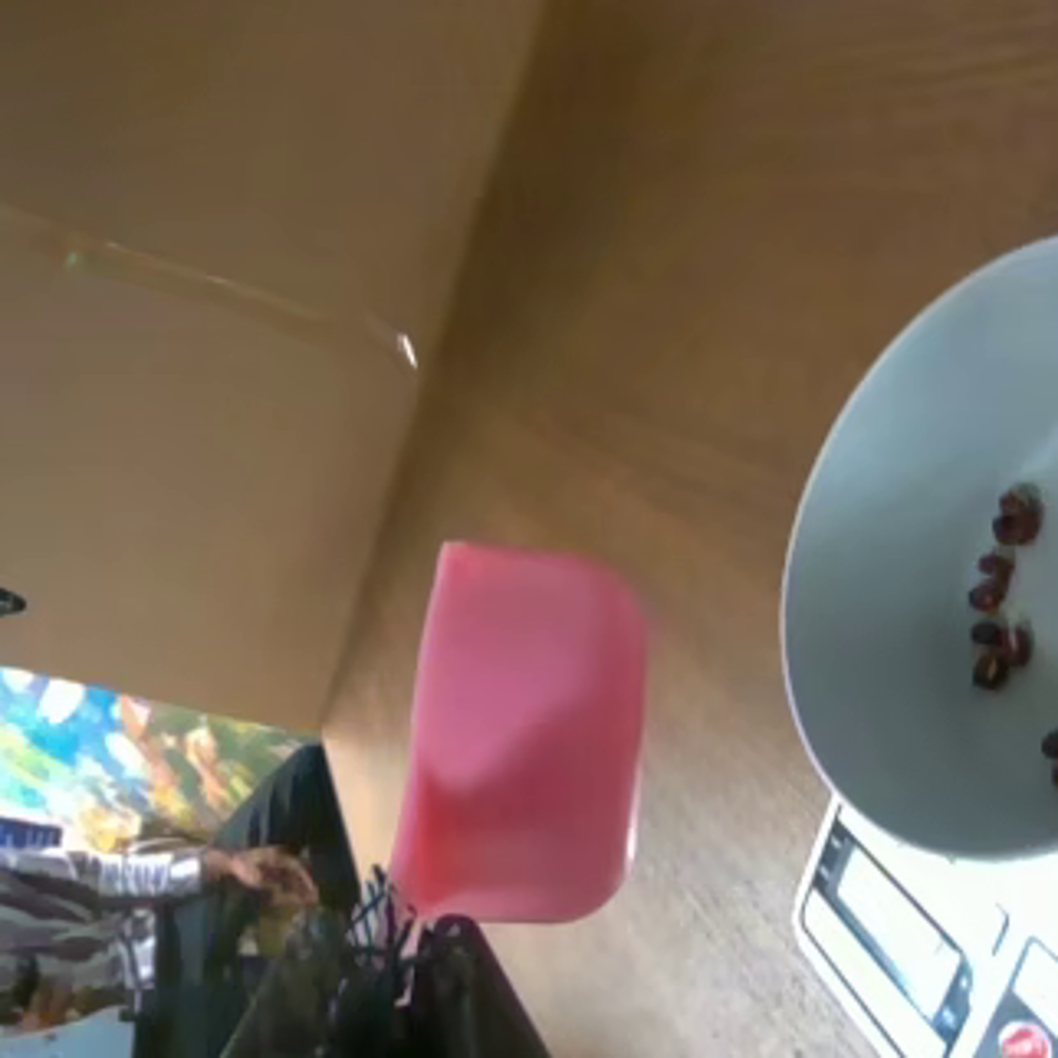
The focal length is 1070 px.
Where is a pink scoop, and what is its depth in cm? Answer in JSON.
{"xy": [517, 829], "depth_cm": 10.6}
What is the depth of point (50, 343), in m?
0.94
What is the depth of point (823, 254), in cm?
42.8
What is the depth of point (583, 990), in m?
0.47
